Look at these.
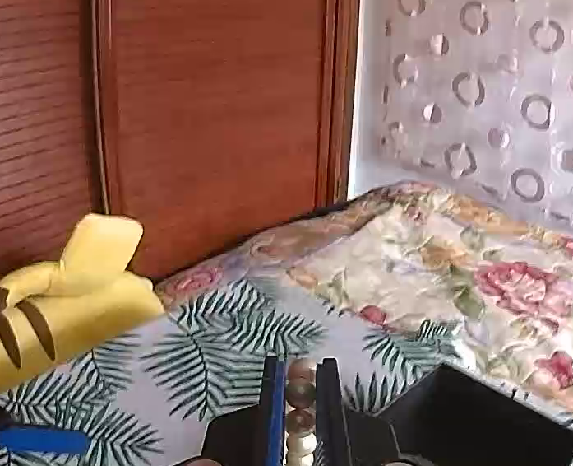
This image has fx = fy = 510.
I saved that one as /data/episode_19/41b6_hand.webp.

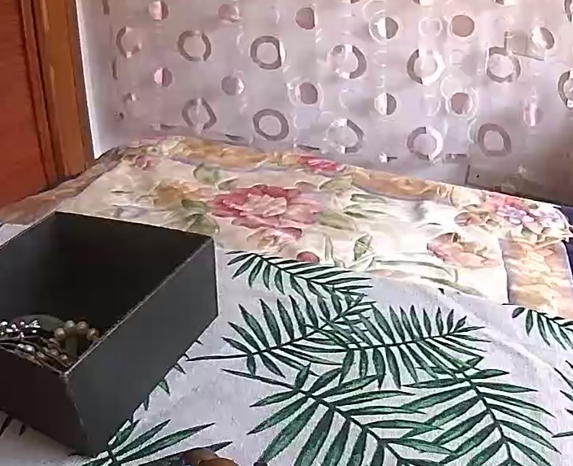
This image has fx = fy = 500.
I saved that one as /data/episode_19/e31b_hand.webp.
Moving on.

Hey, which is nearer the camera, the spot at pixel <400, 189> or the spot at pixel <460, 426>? That's the spot at pixel <460, 426>.
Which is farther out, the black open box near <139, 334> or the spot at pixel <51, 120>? The spot at pixel <51, 120>, I'd say.
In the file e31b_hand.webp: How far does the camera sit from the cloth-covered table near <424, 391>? About 0.25 m.
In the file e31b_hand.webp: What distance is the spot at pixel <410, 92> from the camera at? The spot at pixel <410, 92> sits about 1.94 m away.
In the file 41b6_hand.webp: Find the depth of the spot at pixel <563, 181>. Around 1.87 m.
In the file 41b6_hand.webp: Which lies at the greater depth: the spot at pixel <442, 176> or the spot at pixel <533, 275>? The spot at pixel <442, 176>.
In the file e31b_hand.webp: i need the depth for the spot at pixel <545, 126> The spot at pixel <545, 126> sits about 1.80 m away.
